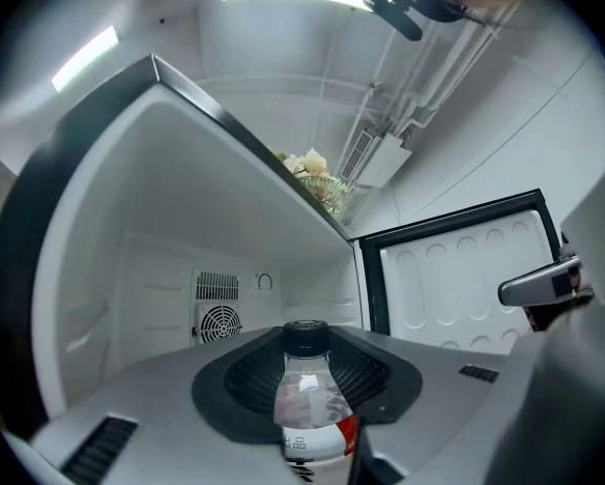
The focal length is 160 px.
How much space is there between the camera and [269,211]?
16.8cm

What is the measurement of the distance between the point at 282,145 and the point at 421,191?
2.384 metres

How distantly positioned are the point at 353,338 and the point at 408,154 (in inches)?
105.88

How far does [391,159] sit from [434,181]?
0.712 m

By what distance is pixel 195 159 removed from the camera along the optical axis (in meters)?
0.090

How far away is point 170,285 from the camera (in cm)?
19.5

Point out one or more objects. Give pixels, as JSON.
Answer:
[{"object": "red-and-white label", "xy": [330, 438]}, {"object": "drink", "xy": [310, 399]}]

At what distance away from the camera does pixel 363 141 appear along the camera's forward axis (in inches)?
72.21

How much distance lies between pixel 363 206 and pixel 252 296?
388.6cm

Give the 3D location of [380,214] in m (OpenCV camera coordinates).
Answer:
(1.625, -0.609, 3.016)

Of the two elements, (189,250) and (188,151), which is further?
(189,250)

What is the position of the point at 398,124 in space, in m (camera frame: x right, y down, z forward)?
(1.179, -1.505, 1.510)

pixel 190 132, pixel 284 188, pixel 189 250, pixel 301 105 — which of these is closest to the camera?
pixel 190 132

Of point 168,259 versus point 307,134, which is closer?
point 168,259

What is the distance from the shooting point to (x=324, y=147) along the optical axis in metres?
2.540

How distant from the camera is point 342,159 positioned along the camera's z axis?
2223mm

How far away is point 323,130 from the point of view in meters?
2.216

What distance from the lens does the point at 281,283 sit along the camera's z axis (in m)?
0.411
